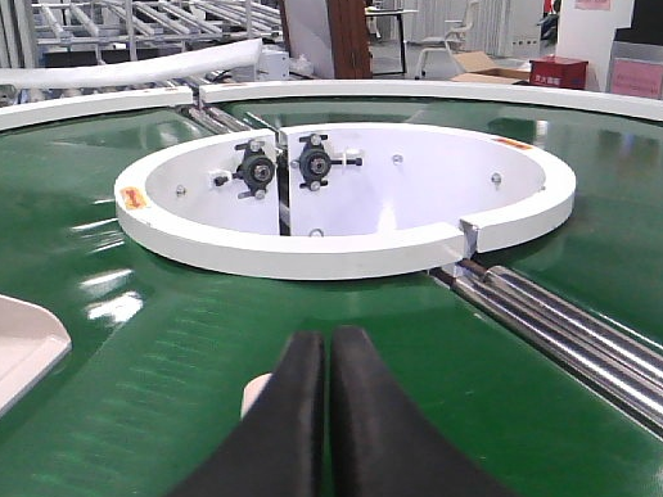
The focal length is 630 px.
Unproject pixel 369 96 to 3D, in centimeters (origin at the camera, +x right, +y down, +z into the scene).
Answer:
(10.2, -40.8, 168.8)

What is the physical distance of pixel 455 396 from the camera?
0.490m

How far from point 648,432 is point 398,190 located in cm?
75.5

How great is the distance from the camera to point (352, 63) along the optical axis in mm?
2058

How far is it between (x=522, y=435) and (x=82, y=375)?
0.337 metres

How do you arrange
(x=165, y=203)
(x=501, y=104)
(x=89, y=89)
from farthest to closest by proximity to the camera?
(x=89, y=89)
(x=501, y=104)
(x=165, y=203)

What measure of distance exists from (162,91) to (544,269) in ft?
3.674

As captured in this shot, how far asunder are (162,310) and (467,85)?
1.258 meters

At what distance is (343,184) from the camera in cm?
117.8

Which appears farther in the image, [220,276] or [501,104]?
[501,104]

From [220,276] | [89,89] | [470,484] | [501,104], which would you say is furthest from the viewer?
[89,89]

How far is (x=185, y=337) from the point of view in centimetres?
56.4

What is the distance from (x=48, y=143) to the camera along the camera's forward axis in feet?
3.965

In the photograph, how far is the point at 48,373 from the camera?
517 millimetres

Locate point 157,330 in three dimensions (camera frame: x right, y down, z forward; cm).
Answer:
(-15.7, 7.4, 57.6)

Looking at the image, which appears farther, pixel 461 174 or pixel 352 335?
pixel 461 174

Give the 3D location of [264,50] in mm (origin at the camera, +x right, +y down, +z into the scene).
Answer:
(-214, -632, 1996)

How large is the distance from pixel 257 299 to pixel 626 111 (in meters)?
1.127

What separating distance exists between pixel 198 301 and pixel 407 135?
0.643 meters

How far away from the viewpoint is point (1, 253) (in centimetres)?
73.3

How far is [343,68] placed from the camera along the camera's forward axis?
2.064 m

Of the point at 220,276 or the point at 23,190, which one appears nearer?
the point at 220,276

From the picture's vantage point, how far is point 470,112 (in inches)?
58.03
